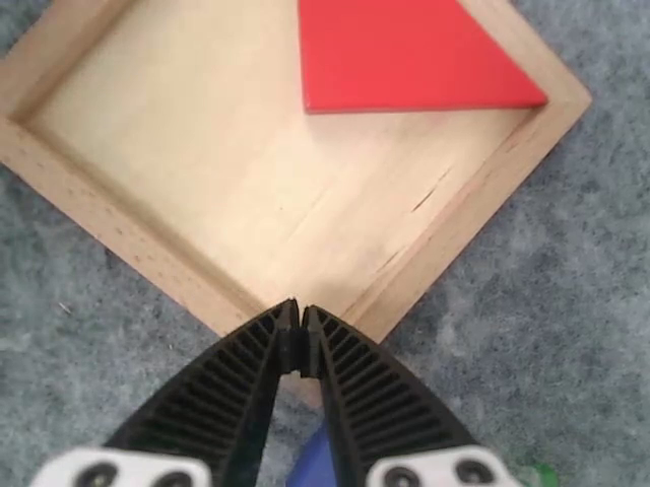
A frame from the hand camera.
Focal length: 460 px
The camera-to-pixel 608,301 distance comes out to 15 cm.
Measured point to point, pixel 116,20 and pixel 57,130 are 3 cm apart.
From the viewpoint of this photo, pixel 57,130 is 12 cm away.
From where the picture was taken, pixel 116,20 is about 12 cm away.
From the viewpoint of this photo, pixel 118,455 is 7 cm away.
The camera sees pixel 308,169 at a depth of 13 cm.
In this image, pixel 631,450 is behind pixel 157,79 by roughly 3 cm.
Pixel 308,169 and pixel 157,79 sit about 5 cm from each other.
